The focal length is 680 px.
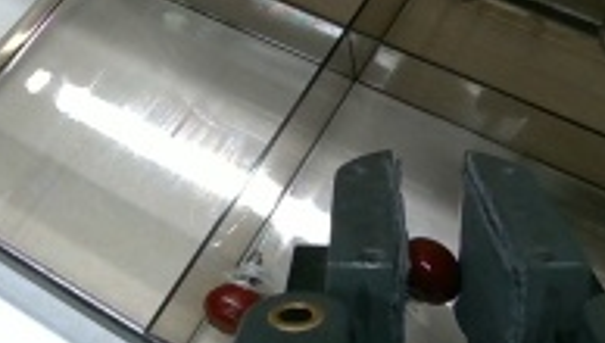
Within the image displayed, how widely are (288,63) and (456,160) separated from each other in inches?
1.68

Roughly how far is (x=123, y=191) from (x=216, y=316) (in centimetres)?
5.4

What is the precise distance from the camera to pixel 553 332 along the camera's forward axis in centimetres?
7.4

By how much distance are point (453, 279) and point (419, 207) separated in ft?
0.103

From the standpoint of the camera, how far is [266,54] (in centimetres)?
15.0

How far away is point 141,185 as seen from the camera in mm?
140

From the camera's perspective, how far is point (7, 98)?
0.155 m

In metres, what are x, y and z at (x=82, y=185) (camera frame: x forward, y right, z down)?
(0.142, -0.044, 0.003)

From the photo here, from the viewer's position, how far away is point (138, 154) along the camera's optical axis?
14.4cm

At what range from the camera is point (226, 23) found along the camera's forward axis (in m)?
0.154

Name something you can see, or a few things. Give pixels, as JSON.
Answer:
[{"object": "small red bead", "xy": [428, 266]}]

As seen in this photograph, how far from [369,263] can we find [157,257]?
6.7cm

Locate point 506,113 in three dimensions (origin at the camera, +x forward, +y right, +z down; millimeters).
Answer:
(133, 41, -12)

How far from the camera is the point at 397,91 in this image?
13.9 centimetres

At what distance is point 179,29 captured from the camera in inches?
6.15
